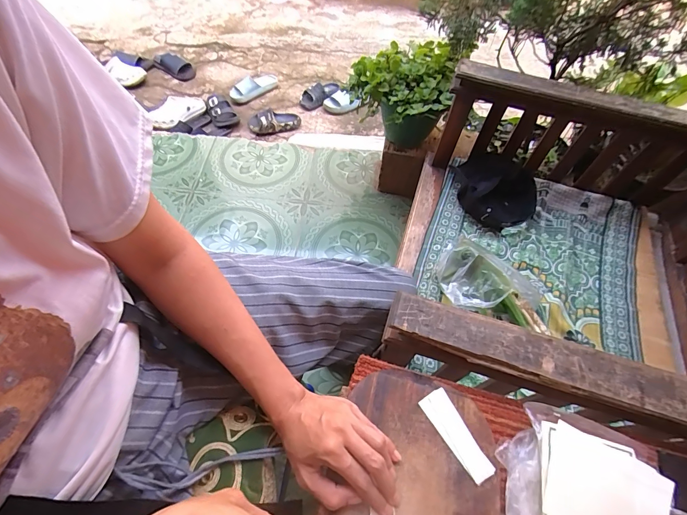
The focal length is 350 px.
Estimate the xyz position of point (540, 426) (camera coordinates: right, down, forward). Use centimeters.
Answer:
(22.9, 19.7, 40.7)

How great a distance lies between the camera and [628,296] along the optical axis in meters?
0.77

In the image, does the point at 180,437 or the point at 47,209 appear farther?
the point at 180,437

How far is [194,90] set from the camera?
1.77 m

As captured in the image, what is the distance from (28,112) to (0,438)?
7.76 inches

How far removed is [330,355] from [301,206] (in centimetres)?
79.8

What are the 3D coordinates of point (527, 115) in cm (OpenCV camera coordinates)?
(41.6, -32.2, 79.4)

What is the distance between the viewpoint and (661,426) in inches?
16.59

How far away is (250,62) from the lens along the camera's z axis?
1.96m

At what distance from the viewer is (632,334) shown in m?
0.73

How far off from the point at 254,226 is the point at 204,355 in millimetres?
830

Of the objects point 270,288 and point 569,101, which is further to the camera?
point 569,101

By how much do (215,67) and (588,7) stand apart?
179.0cm

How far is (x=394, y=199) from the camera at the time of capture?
4.219 feet

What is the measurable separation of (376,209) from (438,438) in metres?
0.92

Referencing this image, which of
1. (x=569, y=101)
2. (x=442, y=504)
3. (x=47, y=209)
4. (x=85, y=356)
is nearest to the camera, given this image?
(x=47, y=209)

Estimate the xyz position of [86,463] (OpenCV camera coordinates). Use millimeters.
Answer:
(-205, 164, 278)

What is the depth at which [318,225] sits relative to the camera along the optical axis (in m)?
1.19

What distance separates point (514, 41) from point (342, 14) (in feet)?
6.26

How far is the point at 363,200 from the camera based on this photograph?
1263 millimetres

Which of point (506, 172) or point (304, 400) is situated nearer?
point (304, 400)

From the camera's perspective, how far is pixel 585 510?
361 mm

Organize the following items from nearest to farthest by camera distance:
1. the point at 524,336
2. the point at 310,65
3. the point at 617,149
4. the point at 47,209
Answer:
the point at 47,209
the point at 524,336
the point at 617,149
the point at 310,65
